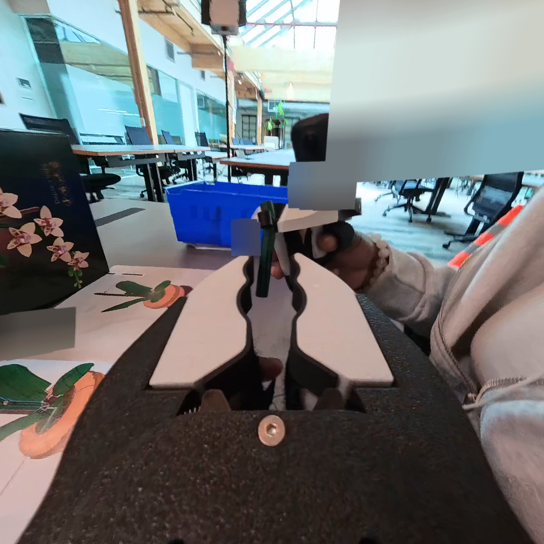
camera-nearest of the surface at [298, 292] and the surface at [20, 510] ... surface at [298, 292]
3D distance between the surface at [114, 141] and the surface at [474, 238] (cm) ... 660
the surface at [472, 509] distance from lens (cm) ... 4
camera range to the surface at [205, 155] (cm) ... 390
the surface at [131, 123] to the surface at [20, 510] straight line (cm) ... 643
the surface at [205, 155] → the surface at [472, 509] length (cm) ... 451
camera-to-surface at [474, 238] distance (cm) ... 249
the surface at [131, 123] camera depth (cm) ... 486
